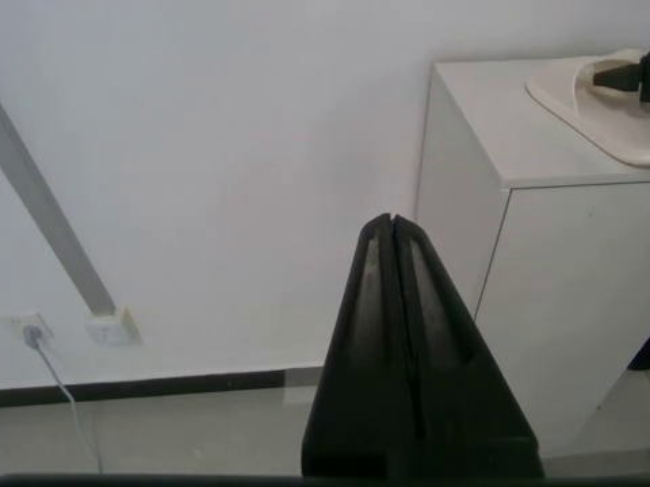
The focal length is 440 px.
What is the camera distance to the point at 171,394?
1.147 meters

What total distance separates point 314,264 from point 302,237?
0.250ft

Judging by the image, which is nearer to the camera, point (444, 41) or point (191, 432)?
point (444, 41)

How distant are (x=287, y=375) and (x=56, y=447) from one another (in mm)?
563

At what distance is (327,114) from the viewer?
25.80 inches

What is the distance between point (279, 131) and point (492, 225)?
0.370 metres

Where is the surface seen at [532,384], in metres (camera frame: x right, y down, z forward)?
(0.309, 0.210, 0.630)

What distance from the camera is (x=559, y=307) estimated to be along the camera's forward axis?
0.496 meters

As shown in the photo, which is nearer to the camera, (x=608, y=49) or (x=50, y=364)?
(x=608, y=49)

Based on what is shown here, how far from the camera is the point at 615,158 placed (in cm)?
39.3

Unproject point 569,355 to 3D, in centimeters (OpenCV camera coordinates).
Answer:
(33.6, 15.3, 57.9)

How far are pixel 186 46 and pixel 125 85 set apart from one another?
105 millimetres

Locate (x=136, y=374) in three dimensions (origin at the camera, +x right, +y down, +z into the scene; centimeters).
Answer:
(-45.6, 31.6, 109.2)

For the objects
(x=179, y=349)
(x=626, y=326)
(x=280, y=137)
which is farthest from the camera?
(x=179, y=349)

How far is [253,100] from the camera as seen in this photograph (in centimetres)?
63.8

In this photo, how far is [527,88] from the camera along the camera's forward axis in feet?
1.690

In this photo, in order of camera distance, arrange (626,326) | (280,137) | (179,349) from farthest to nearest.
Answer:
(179,349) → (280,137) → (626,326)

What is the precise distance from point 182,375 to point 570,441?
89.4 cm

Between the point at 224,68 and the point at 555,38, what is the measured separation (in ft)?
1.511

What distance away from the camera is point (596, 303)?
1.632ft

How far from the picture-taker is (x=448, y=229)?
0.577 metres

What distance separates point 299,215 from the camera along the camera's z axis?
784mm

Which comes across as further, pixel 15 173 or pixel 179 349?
pixel 179 349
